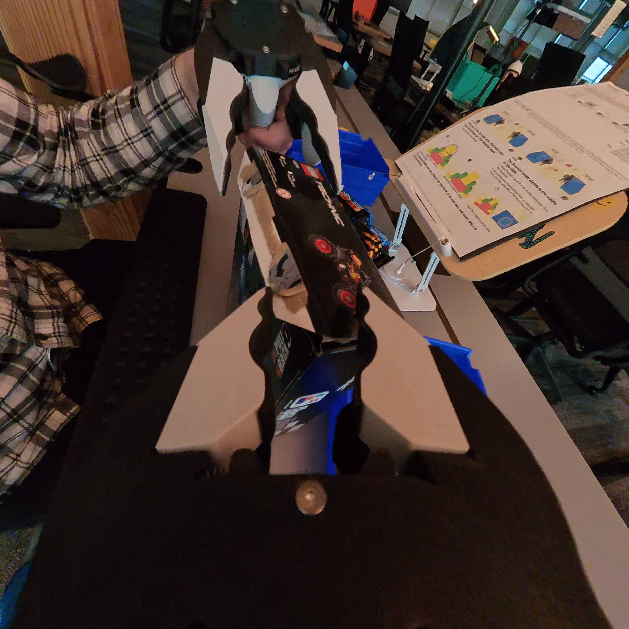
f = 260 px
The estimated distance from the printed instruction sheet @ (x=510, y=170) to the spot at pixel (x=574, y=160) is 8cm.
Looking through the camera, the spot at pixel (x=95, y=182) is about 36cm away.
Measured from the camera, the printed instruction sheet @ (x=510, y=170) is 44cm away.
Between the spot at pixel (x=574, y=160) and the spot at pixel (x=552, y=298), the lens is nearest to the spot at pixel (x=574, y=160).
